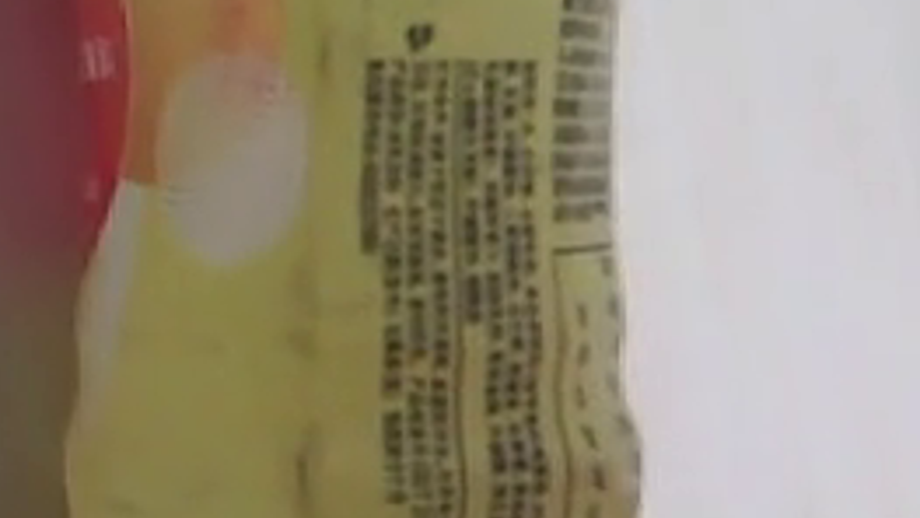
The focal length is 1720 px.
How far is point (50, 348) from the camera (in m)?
0.20
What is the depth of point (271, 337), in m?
0.16
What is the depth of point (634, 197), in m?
0.31
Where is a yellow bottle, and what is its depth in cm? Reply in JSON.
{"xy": [358, 351], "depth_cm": 16.0}
